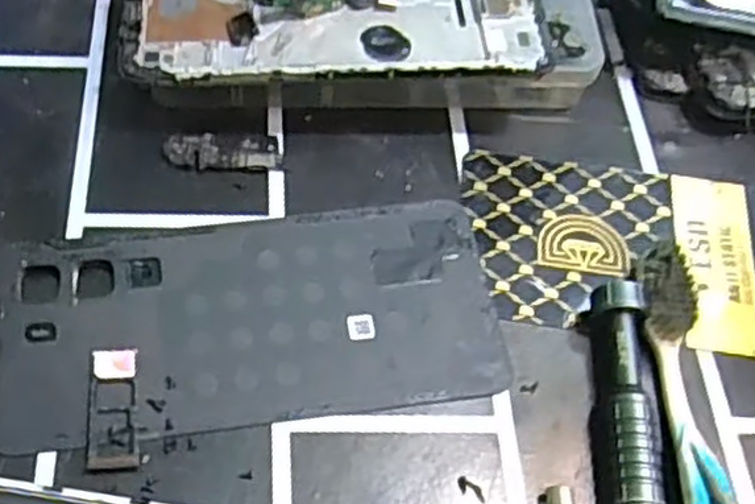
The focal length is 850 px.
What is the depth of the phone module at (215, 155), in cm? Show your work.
Edges: (161, 151), (282, 151)
True size ≈ 4.5 cm
Size in pixels = 282 - 161 = 121 px
Distance = focal length * true size / size in pixels = 850 * 4.5 / 121 = 31.6 cm
